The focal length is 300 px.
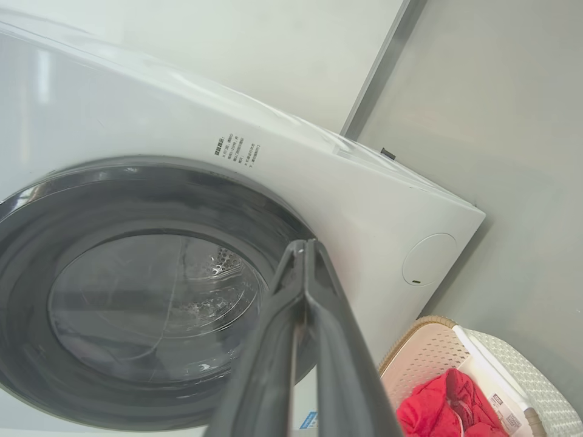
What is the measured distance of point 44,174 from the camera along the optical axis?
34.3 centimetres

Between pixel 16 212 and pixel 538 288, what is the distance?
672 millimetres

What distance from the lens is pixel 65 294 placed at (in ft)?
1.36

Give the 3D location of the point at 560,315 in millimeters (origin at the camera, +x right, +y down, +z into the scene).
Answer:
(372, 134, 364)

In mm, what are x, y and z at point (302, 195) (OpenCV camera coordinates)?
(16, -31, 410)

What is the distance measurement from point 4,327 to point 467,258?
71.7cm

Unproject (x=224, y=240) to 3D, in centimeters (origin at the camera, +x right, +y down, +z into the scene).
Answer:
(-9.0, 3.0, 40.8)

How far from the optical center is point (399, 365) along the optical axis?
1.519ft

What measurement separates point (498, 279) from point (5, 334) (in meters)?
0.72

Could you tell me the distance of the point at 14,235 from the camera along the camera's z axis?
342mm

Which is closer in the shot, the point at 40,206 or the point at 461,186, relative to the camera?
the point at 40,206

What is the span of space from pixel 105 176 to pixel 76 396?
382mm

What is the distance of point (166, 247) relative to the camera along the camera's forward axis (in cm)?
44.2

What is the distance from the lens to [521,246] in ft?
1.46

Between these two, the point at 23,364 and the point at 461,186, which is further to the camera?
the point at 461,186

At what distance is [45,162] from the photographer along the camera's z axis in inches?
13.36

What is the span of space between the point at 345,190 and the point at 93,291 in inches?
15.35

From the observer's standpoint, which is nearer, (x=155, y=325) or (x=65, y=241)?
(x=65, y=241)

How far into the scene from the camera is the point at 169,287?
0.49m

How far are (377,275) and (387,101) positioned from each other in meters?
0.70

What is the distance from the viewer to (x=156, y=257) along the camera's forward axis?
0.45 m
